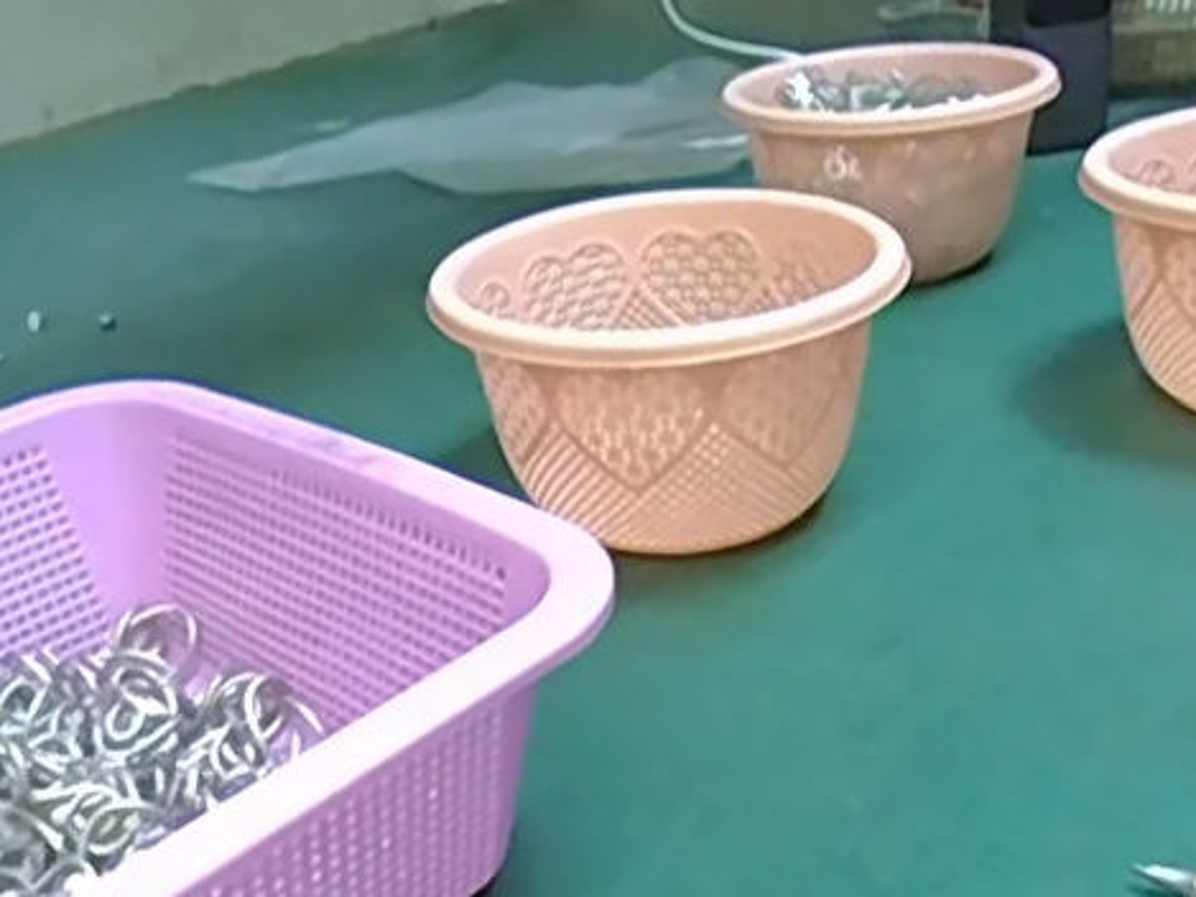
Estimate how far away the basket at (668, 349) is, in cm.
48.1
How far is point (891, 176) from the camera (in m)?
0.640
